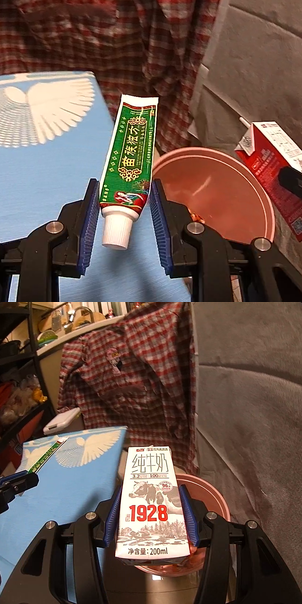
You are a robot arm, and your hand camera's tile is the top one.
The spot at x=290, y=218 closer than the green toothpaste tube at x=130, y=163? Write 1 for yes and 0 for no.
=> 0
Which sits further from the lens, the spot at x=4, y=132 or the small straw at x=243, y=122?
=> small straw at x=243, y=122
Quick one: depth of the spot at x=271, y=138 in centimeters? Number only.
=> 19.0
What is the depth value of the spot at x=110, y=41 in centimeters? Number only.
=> 55.2
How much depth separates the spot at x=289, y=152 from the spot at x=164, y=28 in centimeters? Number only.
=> 27.6
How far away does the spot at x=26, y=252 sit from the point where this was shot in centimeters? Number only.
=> 6.3
